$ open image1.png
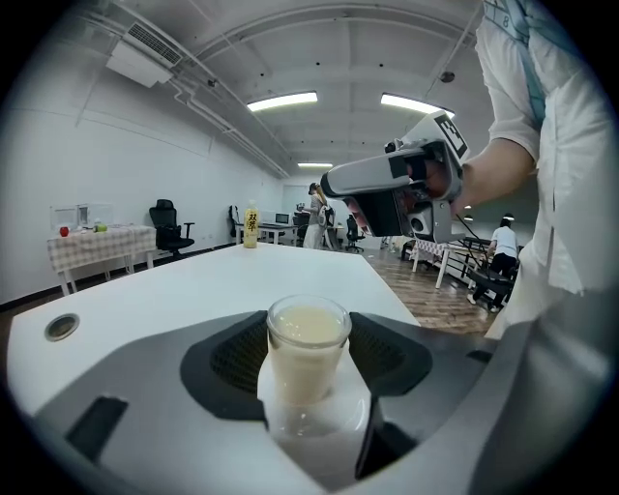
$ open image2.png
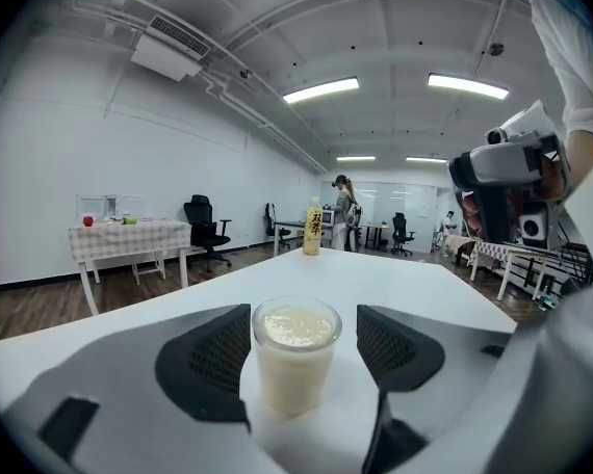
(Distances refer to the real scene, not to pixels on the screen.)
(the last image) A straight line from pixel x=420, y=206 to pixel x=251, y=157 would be 18 ft long.
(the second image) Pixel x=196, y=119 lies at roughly 7 ft from the camera.
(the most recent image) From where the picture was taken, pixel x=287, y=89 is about 9 ft away.
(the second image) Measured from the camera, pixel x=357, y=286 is 1 ft away.
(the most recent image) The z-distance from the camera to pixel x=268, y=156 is 12 ft.
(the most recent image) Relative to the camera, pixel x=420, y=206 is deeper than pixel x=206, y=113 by 7 ft.
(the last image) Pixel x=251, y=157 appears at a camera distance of 11 ft.
